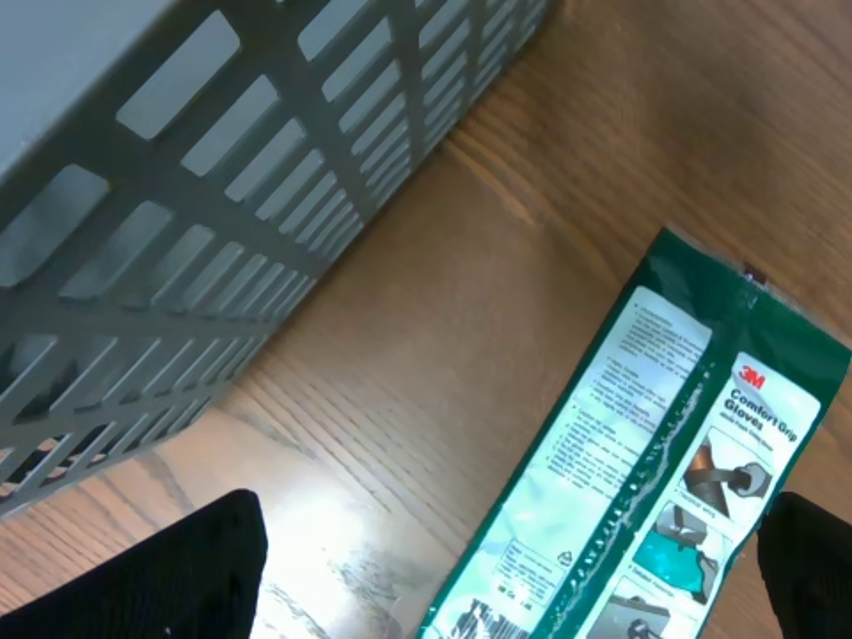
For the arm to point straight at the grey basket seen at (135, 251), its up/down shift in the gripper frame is 30mm up.
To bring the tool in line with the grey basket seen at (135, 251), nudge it left.
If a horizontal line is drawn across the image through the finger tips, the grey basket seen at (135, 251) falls above it.
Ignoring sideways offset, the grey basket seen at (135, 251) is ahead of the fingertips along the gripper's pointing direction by 51mm.
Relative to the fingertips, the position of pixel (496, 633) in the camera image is lower.
